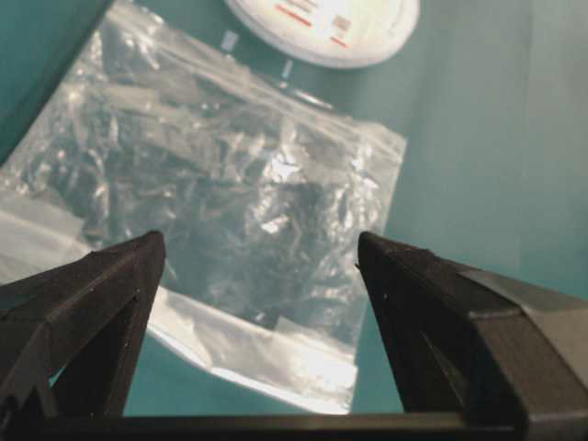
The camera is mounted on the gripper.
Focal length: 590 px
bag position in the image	(230,201)
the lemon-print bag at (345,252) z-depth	No lemon-print bag in this image.
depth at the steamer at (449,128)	No steamer visible.
